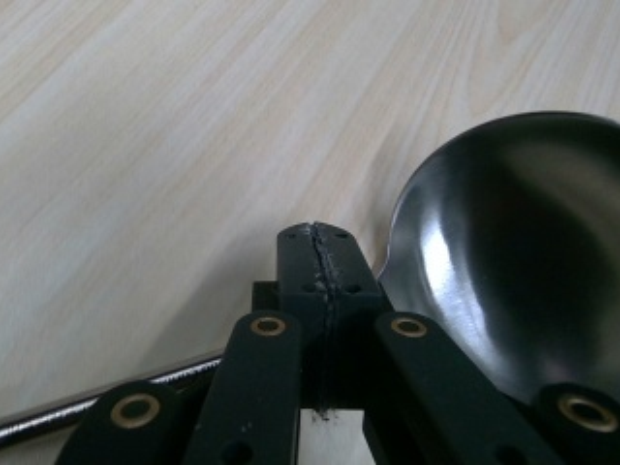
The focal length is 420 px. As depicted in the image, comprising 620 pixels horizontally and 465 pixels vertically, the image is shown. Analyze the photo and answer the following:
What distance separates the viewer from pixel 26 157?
110 millimetres

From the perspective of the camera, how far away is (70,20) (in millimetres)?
126

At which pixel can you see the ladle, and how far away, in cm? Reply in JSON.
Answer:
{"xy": [541, 262], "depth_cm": 11.6}

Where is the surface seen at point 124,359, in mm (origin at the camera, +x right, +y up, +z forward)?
(-47, -32, 103)

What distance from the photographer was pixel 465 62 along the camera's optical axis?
17.1cm

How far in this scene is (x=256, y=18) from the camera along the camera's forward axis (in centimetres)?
14.7

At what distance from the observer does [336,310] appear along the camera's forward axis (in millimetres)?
78

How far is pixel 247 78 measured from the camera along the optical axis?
0.14m

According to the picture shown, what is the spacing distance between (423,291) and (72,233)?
0.313 feet

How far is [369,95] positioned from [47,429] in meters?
0.14

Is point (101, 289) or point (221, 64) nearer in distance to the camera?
point (101, 289)

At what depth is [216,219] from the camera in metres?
0.12

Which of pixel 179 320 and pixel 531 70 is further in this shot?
pixel 531 70

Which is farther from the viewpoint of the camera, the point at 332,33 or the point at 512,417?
the point at 332,33

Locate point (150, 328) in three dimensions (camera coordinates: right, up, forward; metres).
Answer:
(-0.042, -0.025, 0.107)

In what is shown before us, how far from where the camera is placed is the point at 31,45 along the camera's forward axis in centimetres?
12.0

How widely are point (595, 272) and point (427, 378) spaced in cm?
9.6

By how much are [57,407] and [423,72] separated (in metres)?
0.16
